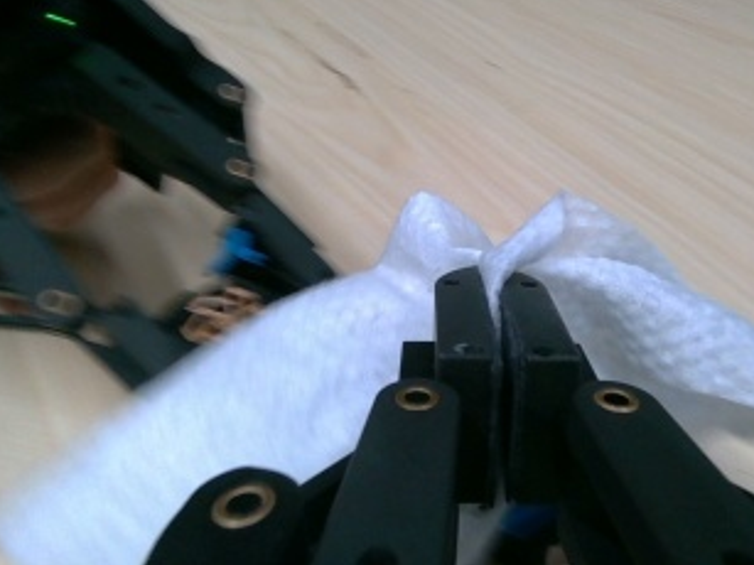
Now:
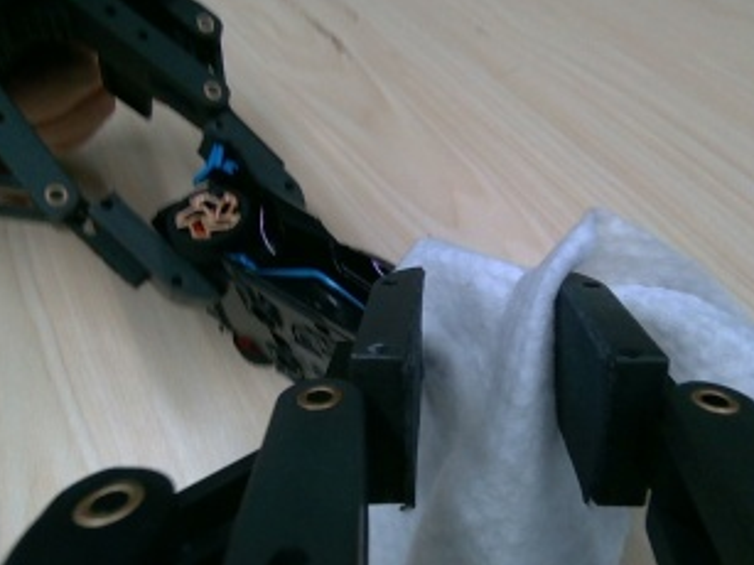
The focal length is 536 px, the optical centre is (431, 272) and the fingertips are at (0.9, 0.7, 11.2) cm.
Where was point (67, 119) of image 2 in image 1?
[66, 195]
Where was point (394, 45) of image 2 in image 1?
[407, 82]
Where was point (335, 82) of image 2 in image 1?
[349, 121]
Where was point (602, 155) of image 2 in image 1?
[630, 186]
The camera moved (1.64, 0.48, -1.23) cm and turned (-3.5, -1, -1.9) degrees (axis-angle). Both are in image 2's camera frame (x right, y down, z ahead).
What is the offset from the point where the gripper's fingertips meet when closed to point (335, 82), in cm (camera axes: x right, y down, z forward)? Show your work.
Same point in image 1: (349, 121)
Lens distortion: small
With the camera's turn undone = (349, 121) rotated by (3.5, 1, 1.9) degrees = (363, 83)
Disparity in x = 363 - 335 = 28 px
Pixels from centre = 363 - 431 = -68 px
Depth = (focal length * move right - pixels from centre * move ahead) / disparity = (536 * 1.64 - (-68) * (-1.23)) / 28 = (879.04 - 83.64) / 28 = 795.4 / 28 = 28.4 cm
Right of the camera = (x - centre x) * depth / focal length = (335 - 431) * 28.4 / 536 = -5.1 cm
Down from the camera = (y - centre y) * depth / focal length = (82 - 272) * 28.4 / 536 = -10.1 cm
Offset = (right, down, depth) - fingertips = (-5.1, -10.1, 28.4) - (0.9, 0.7, 11.2) = (-6.0, -10.8, 17.2) cm
Between the fingers? no
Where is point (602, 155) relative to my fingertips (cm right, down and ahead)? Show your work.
Same point in image 1: (630, 186)
Lens distortion: small
With the camera's turn undone = (630, 186) rotated by (3.5, 1, 1.9) degrees = (646, 158)
Disparity in x = 646 - 602 = 44 px
Pixels from centre = 646 - 431 = 215 px
Depth = (focal length * move right - pixels from centre * move ahead) / disparity = (536 * 1.64 - 215 * (-1.23)) / 44 = (879.04 - (-264.45)) / 44 = 1143.49 / 44 = 26.0 cm
Right of the camera = (x - centre x) * depth / focal length = (602 - 431) * 26.0 / 536 = 8.3 cm
Down from the camera = (y - centre y) * depth / focal length = (155 - 272) * 26.0 / 536 = -5.7 cm
Offset = (right, down, depth) - fingertips = (8.3, -5.7, 26.0) - (0.9, 0.7, 11.2) = (7.4, -6.4, 14.8) cm
Between the fingers? no
